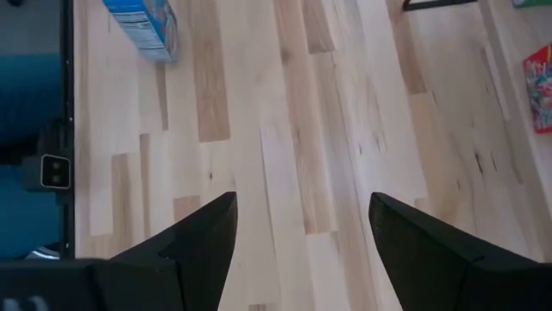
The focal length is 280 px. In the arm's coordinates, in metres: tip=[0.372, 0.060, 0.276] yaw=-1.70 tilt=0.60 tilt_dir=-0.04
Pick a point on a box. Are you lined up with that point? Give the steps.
Box: at (537, 64)
Going straight down, the gripper lands at: (300, 220)
Offset right in the image ≈ 0.210 m
Offset up in the image ≈ 0.131 m
Image right, in the arm's axes = (cos(yaw), sin(yaw)) = (cos(-1.70), sin(-1.70)) = (-0.129, -0.992)
Image up, in the arm's axes = (-sin(yaw), cos(yaw)) = (0.992, -0.129)
Move = offset right · image right + offset up · image up = 0.210 · (-0.129, -0.992) + 0.131 · (0.992, -0.129) = (0.103, -0.225) m
Goal = tip + move = (0.372, 0.060) + (0.103, -0.225) = (0.475, -0.165) m
Length of the move = √(0.103² + (-0.225)²) = 0.247 m
Lined up (within 0.02 m)? 0.247 ≥ 0.02, so no
